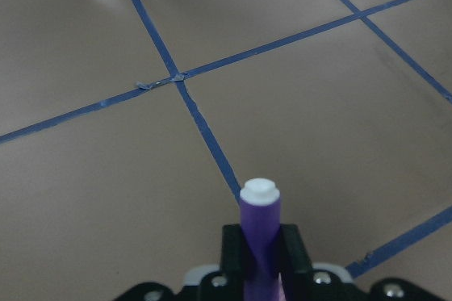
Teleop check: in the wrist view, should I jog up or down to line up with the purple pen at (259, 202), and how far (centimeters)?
2.7 centimetres up
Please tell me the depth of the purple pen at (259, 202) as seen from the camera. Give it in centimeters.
roughly 13.8 centimetres
